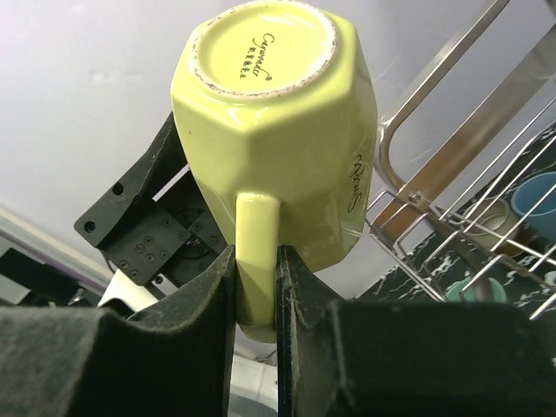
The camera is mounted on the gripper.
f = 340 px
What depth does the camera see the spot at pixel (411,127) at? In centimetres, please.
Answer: roughly 69.4 centimetres
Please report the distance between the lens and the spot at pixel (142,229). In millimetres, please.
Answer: roughly 237 millimetres
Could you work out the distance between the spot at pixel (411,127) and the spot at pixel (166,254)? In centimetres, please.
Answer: roughly 60.9 centimetres
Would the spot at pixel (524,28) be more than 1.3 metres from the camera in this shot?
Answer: no
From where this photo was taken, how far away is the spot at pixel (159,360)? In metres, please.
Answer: roughly 0.042 metres
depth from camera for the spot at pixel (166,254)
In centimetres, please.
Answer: roughly 23.7 centimetres
